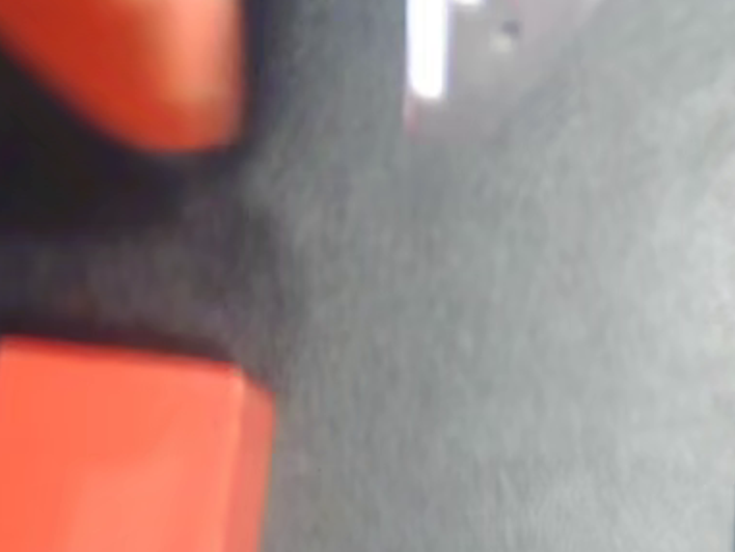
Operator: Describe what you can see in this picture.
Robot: I see a blurry close-up of a grey surface, with two orange-red shapes on the left, dark areas around them, and a pale, shiny object at the top edge.
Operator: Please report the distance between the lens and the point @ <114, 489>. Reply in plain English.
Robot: It's about 11.6 centimeters away.
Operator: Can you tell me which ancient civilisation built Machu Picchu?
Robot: Machu Picchu was built by the Inca civilisation.
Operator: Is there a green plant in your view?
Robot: No, there isn't.
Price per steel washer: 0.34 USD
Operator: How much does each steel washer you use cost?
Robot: Each steel washer costs 0.34 USD.
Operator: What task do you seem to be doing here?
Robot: I may be working close to a grey surface, but the exact task isn't clear from this blurry view.
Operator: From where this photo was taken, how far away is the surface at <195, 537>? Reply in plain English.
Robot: About 11.4 centimeters from the camera.
